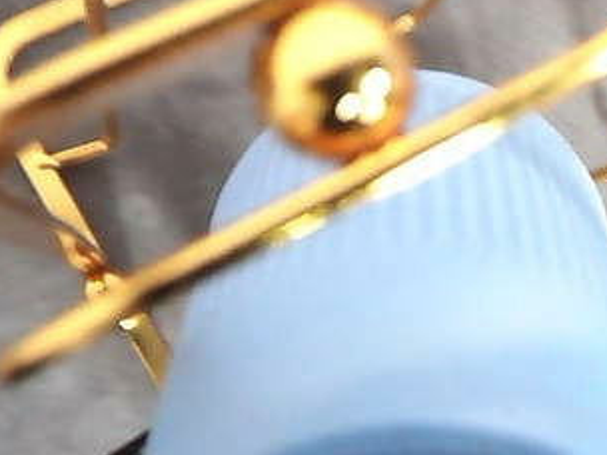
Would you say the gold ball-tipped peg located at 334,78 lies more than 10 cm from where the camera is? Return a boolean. false
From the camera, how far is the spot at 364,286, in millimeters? 87 mm
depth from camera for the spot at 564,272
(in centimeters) 9.4 cm
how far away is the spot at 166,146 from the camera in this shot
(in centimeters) 22.6 cm
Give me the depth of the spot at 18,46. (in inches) 8.8 in
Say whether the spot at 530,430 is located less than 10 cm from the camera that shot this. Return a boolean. true
